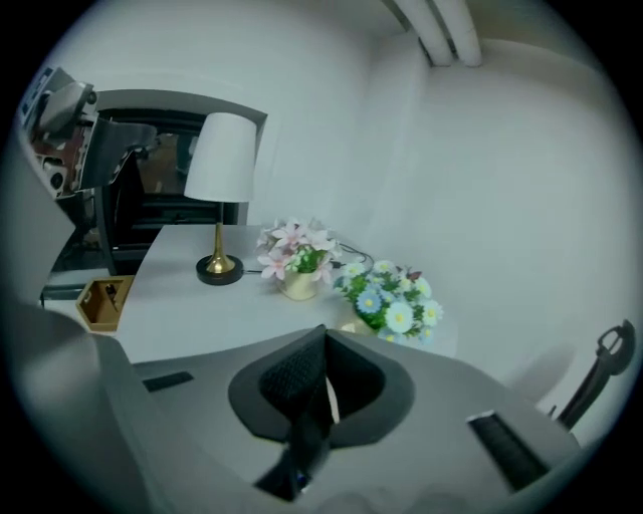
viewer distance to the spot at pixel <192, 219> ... 1.197 m.
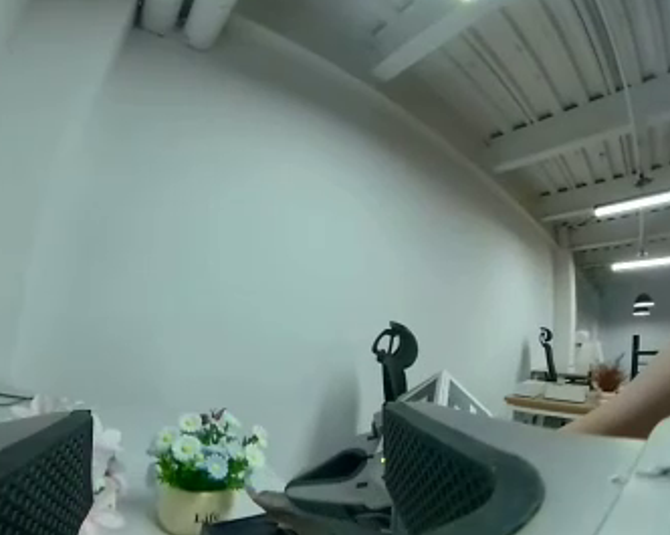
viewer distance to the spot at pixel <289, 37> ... 1.401 m.
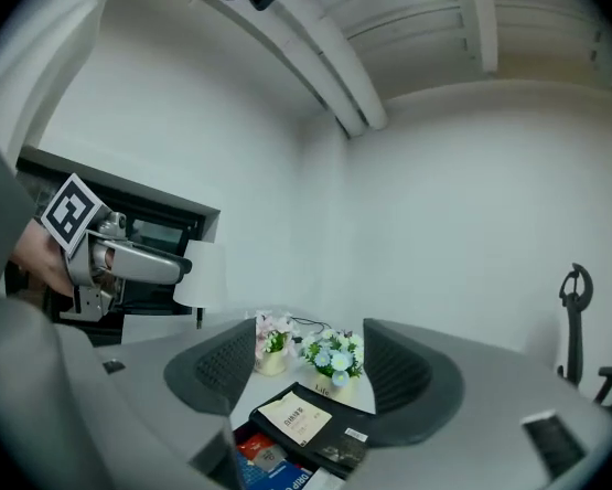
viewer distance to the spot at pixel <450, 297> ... 0.758 m.
